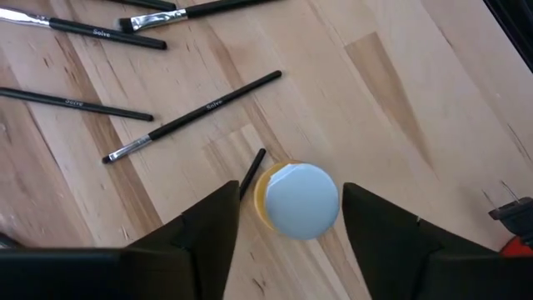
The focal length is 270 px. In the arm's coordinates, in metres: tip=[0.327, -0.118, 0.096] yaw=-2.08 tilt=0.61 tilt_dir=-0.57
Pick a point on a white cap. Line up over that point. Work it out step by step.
White cap: at (301, 200)
Spot straight below the gripper: (293, 199)
Offset right in the picture ≈ 0.001 m
Offset up in the picture ≈ -0.002 m
Picture right, in the arm's axes = (cos(yaw), sin(yaw)) = (cos(-2.08), sin(-2.08)) = (-0.487, -0.873)
Picture up, in the arm's axes = (-sin(yaw), cos(yaw)) = (0.873, -0.487)
Move = offset right * picture right + offset up * picture up = 0.001 * (-0.487, -0.873) + (-0.002) * (0.873, -0.487) = (-0.002, 0.000) m
Goal = tip + move = (0.327, -0.118) + (-0.002, 0.000) = (0.325, -0.118) m
Length of the move = sqrt((-0.002)^2 + 0.000^2) = 0.002 m
Lined up already (within 0.02 m)? 0.002 < 0.02, so yes
